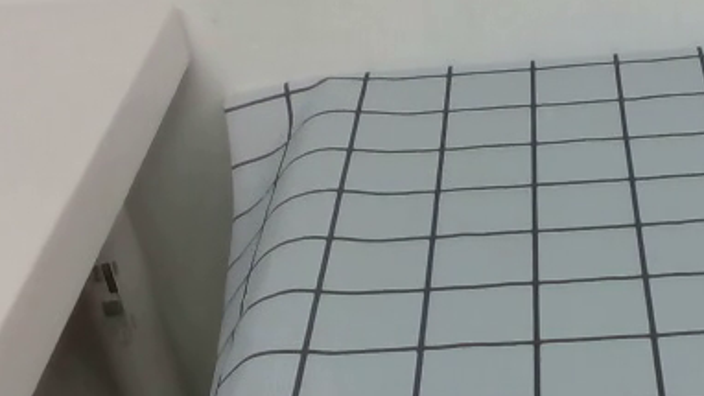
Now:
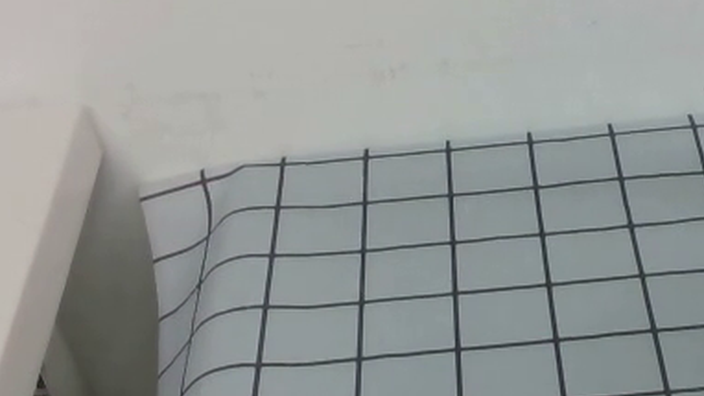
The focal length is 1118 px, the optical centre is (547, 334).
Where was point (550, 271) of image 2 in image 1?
[633, 168]
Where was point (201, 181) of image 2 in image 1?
[285, 93]
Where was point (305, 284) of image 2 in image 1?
[381, 176]
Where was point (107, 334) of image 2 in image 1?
[182, 263]
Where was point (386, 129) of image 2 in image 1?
[471, 47]
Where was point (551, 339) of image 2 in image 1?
[634, 226]
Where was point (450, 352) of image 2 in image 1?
[527, 233]
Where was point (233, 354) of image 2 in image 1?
[304, 229]
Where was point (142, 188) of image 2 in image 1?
[228, 100]
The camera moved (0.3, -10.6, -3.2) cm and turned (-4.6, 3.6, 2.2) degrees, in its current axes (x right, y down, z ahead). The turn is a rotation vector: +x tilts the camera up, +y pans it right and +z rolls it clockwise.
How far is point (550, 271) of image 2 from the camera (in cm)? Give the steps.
In image 1: (633, 168)
Lens distortion: small
Corrected for the turn = (633, 168) rotated by (4.6, -3.6, -2.2) degrees = (555, 74)
Shift in y = 74 - 271 = -197 px
Pixels from centre = 74 - 334 = -260 px
Depth = (focal length * move down - pixels from centre * move ahead) / shift = (1118 * (-10.6) - (-260) * (-3.2)) / (-197) = (-11850.8 - 832) / (-197) = -12682.8 / (-197) = 64.4 cm
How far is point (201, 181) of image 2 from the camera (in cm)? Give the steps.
In image 1: (285, 93)
Lens distortion: small
Corrected for the turn = (285, 93) rotated by (4.6, -3.6, -2.2) degrees = (192, 4)
Shift in y = 4 - 181 = -177 px
Pixels from centre = 4 - 334 = -330 px
Depth = (focal length * move down - pixels from centre * move ahead) / shift = (1118 * (-10.6) - (-330) * (-3.2)) / (-177) = (-11850.8 - 1056) / (-177) = -12906.8 / (-177) = 72.9 cm
